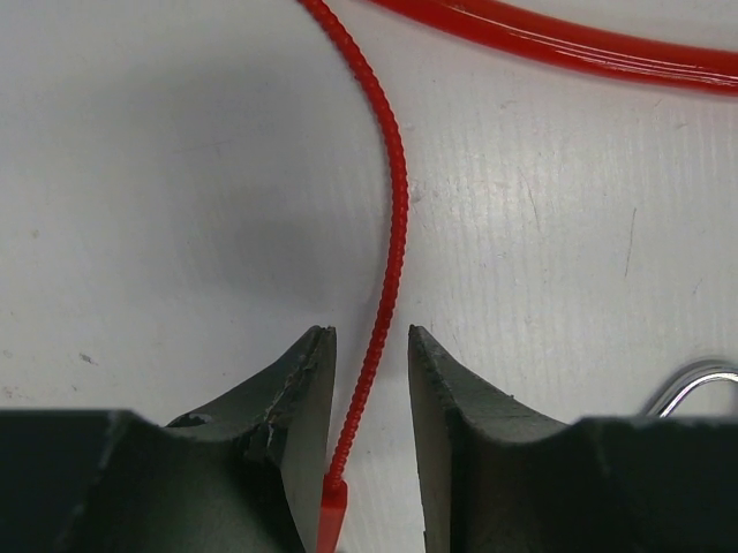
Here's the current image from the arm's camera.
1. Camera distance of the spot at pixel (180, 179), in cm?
about 15.2 cm
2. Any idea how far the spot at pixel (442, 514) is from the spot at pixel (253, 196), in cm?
about 11.5 cm
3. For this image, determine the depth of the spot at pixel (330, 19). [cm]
about 13.9 cm
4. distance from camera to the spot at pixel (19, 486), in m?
about 0.031 m
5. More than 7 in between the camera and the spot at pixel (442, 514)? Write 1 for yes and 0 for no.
0
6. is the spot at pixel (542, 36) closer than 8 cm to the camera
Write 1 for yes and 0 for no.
0
